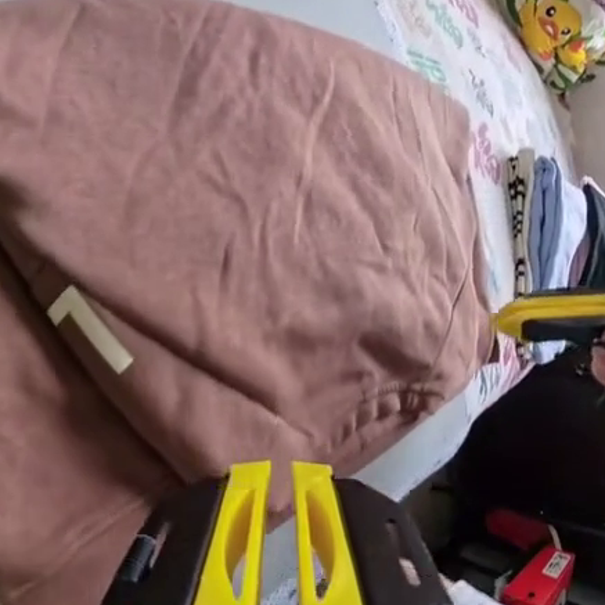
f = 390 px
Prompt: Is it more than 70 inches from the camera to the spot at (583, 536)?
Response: no

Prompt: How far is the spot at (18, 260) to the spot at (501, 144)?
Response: 29.3 inches

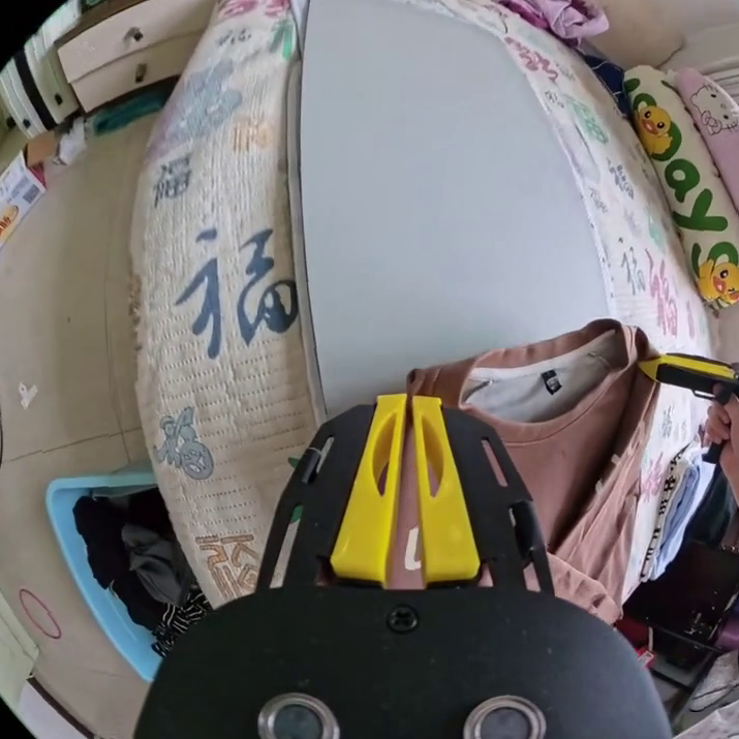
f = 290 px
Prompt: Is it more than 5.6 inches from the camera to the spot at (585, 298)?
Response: yes

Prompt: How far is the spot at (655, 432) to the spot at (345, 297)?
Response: 26.5 inches

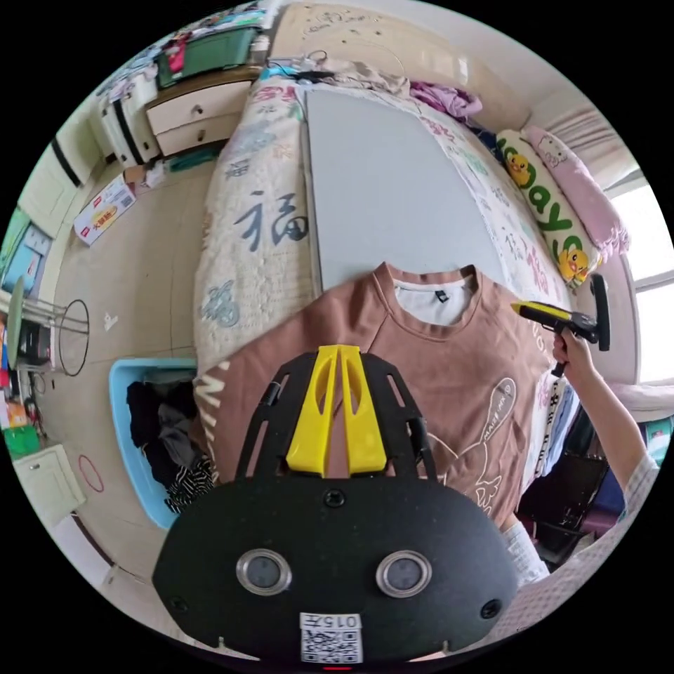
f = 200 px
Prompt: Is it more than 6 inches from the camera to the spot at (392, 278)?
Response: yes

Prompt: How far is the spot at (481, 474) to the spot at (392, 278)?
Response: 15.6 inches

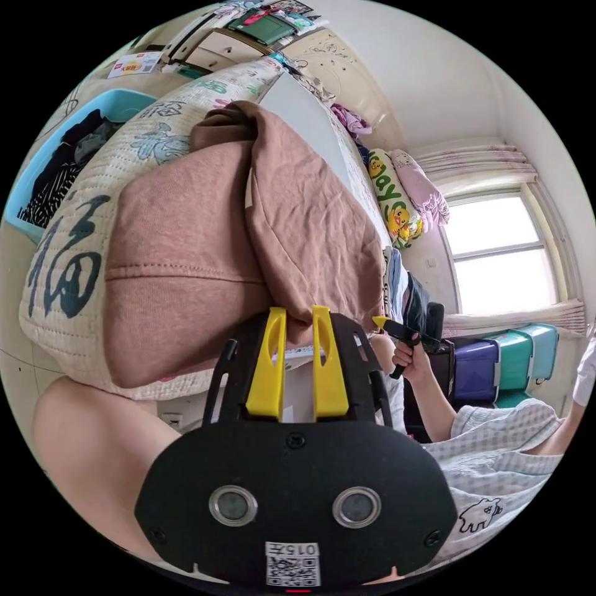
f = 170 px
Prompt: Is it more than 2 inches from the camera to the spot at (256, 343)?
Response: yes

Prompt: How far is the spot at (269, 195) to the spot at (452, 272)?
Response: 75.1 inches

